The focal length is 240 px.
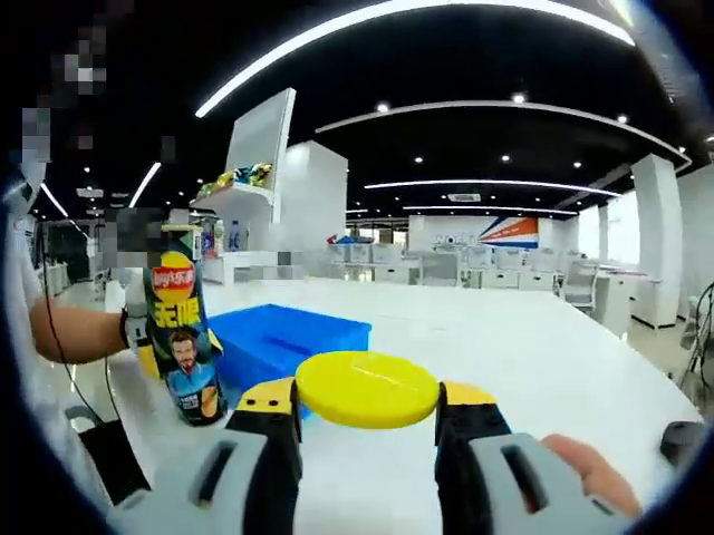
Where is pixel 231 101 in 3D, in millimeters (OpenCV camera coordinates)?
(-1776, -2152, 2059)

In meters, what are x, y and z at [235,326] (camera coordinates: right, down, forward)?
(-0.230, 0.099, 0.351)

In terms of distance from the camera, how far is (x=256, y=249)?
1322 millimetres

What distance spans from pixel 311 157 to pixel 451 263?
2322 millimetres

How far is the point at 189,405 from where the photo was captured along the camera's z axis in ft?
0.497

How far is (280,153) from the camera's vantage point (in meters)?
1.281

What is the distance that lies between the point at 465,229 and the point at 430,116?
3.324 meters

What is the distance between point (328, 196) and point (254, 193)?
229.2 cm

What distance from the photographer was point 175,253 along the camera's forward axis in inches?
5.85

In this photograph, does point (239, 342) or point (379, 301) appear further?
point (379, 301)

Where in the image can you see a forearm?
[78,329]

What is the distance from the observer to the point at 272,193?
1.271 meters

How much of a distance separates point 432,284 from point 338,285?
154.4cm

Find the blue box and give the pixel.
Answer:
[283,340]

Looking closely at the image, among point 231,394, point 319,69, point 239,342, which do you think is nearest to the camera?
point 231,394

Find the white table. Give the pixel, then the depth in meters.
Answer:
[536, 357], 0.320 meters

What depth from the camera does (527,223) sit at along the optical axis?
4.928 metres

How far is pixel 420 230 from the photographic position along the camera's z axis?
5.729m

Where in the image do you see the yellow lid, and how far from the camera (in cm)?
[366,389], 9.3 cm

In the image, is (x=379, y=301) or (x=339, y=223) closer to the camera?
(x=379, y=301)

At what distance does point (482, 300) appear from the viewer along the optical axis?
80.8cm
